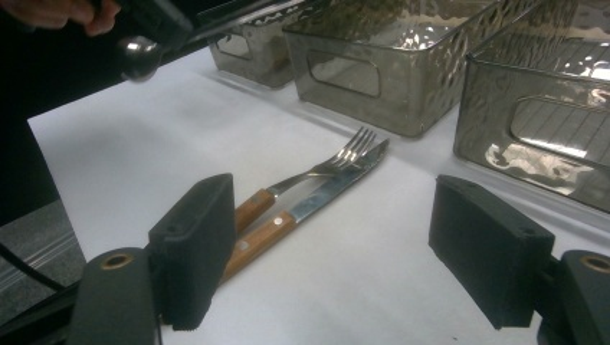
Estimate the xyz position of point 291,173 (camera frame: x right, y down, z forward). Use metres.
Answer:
(-0.011, 0.001, 0.257)

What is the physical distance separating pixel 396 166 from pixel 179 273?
0.667ft

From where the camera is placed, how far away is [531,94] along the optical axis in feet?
0.57

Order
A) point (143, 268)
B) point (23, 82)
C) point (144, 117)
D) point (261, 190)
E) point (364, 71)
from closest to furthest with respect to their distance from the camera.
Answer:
point (143, 268)
point (261, 190)
point (364, 71)
point (144, 117)
point (23, 82)

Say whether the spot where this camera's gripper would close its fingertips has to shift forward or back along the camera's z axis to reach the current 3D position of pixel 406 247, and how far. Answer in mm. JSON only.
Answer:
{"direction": "forward", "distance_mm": 75}

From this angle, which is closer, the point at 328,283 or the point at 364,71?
the point at 328,283

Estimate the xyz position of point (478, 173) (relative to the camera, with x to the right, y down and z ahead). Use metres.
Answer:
(0.124, 0.000, 0.222)

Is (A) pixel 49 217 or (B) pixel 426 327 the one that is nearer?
(B) pixel 426 327

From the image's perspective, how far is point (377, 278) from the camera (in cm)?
17.6

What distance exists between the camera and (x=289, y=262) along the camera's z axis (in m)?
0.19

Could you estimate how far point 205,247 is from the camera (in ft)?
0.24

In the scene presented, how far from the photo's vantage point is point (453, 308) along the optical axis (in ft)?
0.51

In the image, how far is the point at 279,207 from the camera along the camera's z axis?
22.9 centimetres

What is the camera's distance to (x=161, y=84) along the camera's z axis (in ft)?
1.50

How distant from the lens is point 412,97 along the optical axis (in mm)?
237

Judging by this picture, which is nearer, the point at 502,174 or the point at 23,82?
the point at 502,174

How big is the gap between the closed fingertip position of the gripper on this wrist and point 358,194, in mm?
118

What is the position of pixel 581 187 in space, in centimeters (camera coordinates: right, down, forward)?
(16.1, 0.9, 18.0)

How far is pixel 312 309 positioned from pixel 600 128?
0.18 metres

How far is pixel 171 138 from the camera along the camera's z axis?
334 millimetres

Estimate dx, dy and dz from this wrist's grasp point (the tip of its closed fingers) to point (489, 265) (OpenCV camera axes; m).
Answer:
(0.036, 0.016, -0.037)

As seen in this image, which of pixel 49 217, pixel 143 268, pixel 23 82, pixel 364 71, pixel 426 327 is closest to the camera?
pixel 143 268

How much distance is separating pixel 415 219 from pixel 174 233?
0.17 m

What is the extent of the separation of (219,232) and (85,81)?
1285mm

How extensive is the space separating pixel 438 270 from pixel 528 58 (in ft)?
0.73

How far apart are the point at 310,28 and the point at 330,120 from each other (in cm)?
10.2

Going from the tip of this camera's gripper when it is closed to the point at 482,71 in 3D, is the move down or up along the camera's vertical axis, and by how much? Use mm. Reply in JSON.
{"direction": "up", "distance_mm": 67}
